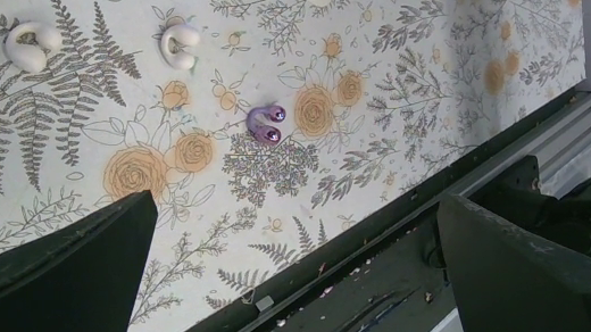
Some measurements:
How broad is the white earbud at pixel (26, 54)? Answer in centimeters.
2.0
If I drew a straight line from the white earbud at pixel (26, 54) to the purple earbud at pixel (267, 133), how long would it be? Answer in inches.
6.1
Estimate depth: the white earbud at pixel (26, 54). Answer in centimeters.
24.9
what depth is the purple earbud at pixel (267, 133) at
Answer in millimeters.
344
